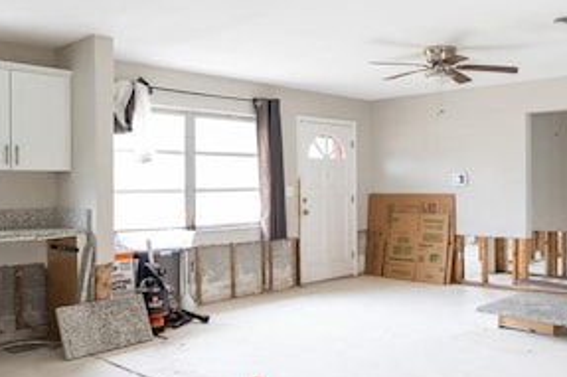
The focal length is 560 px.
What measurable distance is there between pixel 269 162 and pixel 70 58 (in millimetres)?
2355

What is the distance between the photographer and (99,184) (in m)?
5.11

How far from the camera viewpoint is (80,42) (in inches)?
207

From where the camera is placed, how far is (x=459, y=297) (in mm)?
6262

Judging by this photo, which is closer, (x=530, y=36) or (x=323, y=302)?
(x=530, y=36)

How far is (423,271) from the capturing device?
7.28 metres

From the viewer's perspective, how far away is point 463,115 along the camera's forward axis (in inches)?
275

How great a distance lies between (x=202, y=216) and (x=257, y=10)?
3.05 m

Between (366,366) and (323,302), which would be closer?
(366,366)

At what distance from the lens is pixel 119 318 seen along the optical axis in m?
5.14

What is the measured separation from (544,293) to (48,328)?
4.86 m

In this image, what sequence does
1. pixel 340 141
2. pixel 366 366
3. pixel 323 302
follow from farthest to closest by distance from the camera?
pixel 340 141
pixel 323 302
pixel 366 366

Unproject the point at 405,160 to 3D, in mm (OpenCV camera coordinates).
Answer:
(1776, -390, 7698)

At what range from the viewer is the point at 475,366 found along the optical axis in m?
3.91

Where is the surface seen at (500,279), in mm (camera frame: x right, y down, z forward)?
(2907, 1222, 6972)

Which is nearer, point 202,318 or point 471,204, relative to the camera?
point 202,318

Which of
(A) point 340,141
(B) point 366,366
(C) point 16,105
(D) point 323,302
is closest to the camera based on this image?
(B) point 366,366

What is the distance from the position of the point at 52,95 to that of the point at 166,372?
102 inches

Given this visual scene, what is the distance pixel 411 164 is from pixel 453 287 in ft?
5.97

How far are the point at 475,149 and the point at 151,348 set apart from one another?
4.40m

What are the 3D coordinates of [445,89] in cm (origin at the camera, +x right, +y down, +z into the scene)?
(219, -132, 711)

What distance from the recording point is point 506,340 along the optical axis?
449 centimetres

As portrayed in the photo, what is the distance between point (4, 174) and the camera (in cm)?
547
